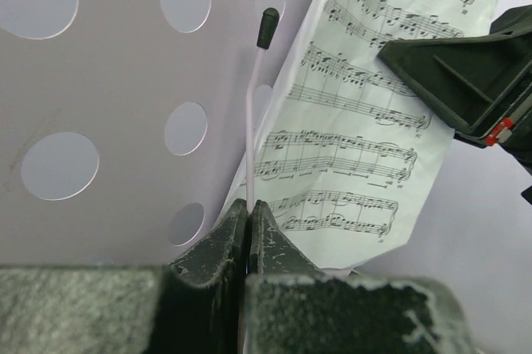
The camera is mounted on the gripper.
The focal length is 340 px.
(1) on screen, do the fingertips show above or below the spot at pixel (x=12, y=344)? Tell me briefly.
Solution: The fingertips appear above the spot at pixel (x=12, y=344) in the picture.
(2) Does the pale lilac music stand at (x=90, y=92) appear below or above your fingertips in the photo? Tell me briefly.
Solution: In the photo, the pale lilac music stand at (x=90, y=92) is above the fingertips.
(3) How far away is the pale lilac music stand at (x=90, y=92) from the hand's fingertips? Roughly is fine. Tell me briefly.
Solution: About 8 cm.
